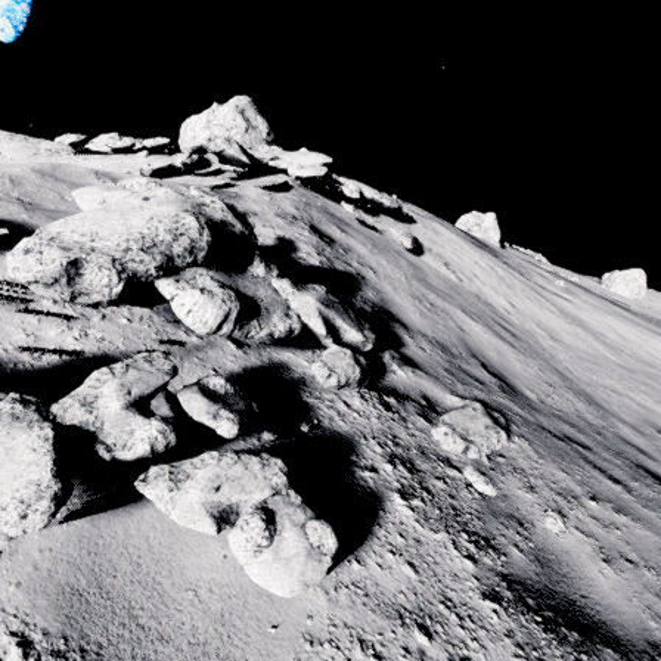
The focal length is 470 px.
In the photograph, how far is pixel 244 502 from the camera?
2480mm

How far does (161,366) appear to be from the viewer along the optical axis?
2948mm

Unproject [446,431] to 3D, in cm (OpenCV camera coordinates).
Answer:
(103, 88, 415)

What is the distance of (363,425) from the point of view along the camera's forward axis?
393cm

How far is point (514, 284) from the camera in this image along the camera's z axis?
45.6 ft

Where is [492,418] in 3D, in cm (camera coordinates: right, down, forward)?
(165, 88, 472)

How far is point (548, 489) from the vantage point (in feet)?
13.4

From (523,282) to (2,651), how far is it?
15.5m

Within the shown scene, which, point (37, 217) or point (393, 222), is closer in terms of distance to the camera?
point (37, 217)

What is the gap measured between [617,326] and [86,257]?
1698cm

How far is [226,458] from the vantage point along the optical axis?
257 centimetres

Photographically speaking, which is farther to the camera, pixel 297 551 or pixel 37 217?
pixel 37 217

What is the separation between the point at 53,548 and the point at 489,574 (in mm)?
2379

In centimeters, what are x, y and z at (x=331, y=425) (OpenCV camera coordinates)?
(3, 73, 378)

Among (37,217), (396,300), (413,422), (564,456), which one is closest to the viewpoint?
(413,422)

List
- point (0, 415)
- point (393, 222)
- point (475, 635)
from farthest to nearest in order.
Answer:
point (393, 222) → point (475, 635) → point (0, 415)

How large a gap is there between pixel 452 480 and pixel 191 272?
2582mm

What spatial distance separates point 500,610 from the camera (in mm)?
2791

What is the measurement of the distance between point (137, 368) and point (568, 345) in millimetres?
10919

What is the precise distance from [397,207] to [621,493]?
10170 millimetres

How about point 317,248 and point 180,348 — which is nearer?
point 180,348

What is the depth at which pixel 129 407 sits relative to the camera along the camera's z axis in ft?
8.62

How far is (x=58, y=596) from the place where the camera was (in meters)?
2.12
